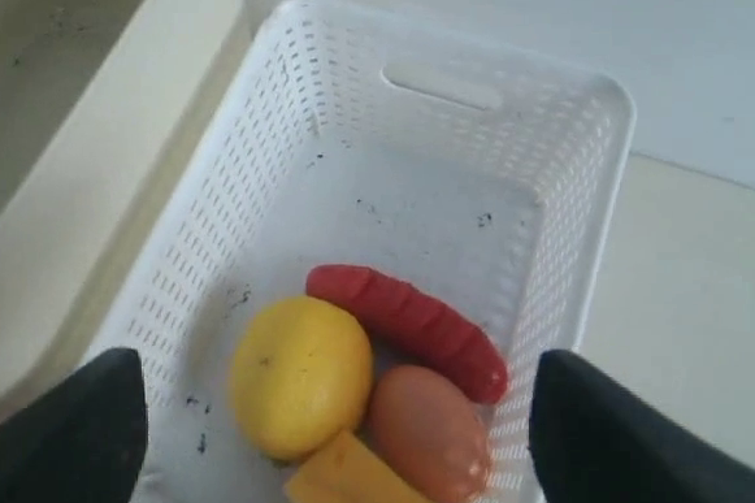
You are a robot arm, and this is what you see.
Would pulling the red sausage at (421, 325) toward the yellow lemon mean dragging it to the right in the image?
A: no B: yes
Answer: A: no
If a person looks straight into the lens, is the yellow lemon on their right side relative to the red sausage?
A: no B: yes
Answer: B: yes
